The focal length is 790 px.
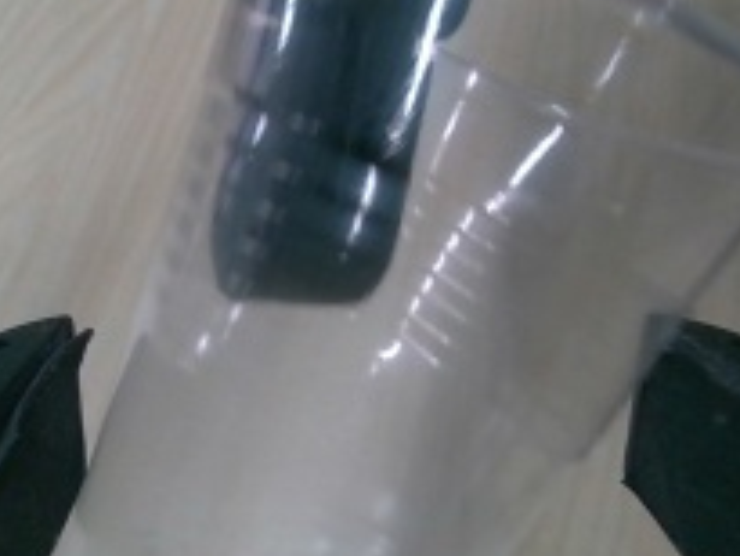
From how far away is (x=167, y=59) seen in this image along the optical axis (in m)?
0.282

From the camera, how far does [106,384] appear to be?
201 mm

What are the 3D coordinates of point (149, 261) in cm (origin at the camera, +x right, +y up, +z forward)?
(-6.5, 0.5, 22.4)

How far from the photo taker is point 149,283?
210mm

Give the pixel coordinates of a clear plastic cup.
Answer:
(380, 478)

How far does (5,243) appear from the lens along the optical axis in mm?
237

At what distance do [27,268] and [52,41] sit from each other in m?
0.116

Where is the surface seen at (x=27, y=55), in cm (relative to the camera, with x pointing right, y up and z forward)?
(-13.4, 8.7, 29.7)

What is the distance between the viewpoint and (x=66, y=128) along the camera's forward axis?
0.878 ft

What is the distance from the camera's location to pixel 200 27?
28.8 cm

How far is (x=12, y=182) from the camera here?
25.5 cm

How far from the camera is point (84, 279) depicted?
22.4 cm
